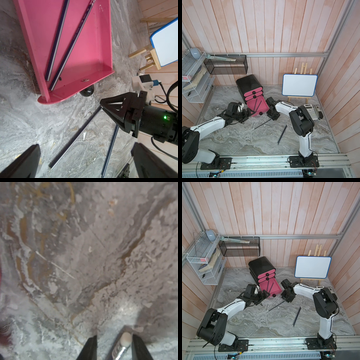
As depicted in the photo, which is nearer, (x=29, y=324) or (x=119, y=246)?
(x=119, y=246)

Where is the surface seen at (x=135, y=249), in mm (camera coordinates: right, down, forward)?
(23, -10, 67)

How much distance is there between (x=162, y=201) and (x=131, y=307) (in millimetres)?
57

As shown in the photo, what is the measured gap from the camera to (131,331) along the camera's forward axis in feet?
0.297

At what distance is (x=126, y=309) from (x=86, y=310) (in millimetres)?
27

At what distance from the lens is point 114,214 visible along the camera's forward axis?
0.064 meters

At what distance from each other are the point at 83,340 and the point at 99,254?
66mm

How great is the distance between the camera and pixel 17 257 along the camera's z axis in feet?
0.312

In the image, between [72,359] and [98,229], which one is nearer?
[98,229]

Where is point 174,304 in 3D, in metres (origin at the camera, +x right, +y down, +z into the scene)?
(0.047, 0.018, 0.072)

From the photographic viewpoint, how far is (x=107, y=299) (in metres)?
0.086

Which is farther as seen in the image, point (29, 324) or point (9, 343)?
point (9, 343)

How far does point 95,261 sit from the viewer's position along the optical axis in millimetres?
78

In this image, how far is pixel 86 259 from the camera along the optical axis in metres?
0.079

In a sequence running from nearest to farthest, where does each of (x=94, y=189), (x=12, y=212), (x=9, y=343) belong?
1. (x=94, y=189)
2. (x=12, y=212)
3. (x=9, y=343)

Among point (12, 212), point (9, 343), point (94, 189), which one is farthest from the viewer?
point (9, 343)

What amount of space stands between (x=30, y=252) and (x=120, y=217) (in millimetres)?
56

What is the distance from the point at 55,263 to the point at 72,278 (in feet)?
0.041

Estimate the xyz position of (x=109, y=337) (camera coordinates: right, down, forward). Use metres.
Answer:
(0.015, 0.044, 0.100)

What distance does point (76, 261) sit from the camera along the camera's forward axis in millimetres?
82

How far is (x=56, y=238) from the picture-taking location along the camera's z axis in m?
0.080

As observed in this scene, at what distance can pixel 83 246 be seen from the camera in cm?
7.6
